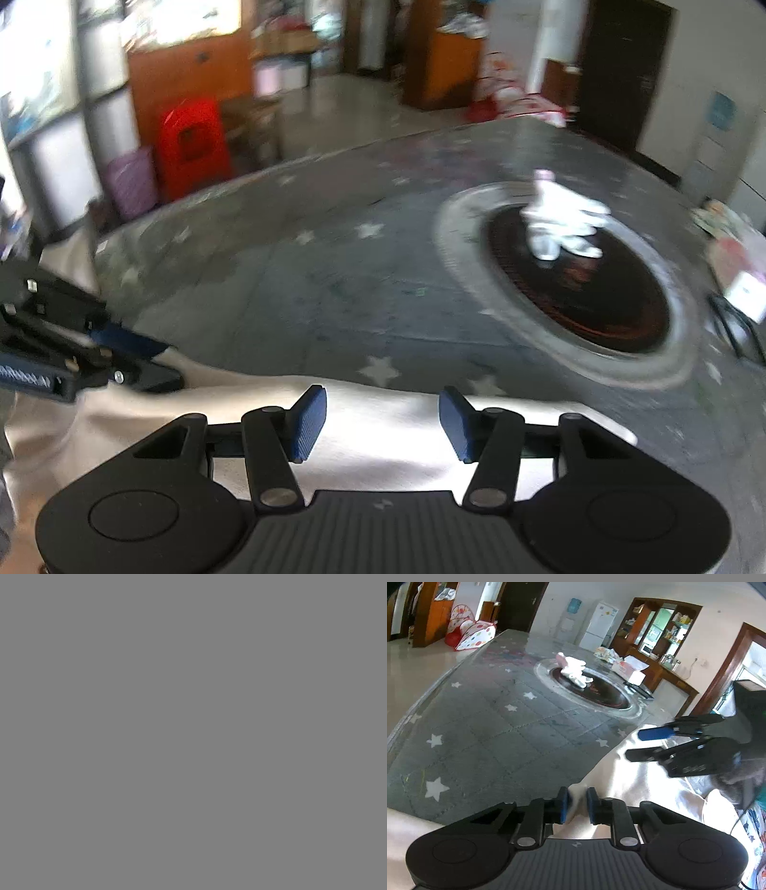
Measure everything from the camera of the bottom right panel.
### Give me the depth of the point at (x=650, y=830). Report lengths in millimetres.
Estimated at 70 millimetres.

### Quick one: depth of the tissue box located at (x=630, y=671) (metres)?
Close to 0.628 metres.

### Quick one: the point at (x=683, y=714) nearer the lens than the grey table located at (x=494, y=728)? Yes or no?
no

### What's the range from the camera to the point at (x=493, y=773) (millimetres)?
Maybe 161 millimetres.

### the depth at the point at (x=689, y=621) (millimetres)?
Maybe 1793 millimetres.

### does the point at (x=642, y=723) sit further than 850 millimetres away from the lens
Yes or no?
no

